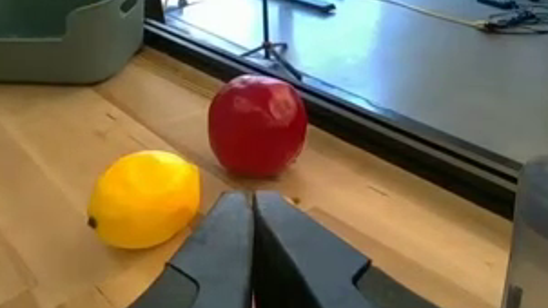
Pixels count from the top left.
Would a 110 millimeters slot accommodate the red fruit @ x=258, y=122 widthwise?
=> yes
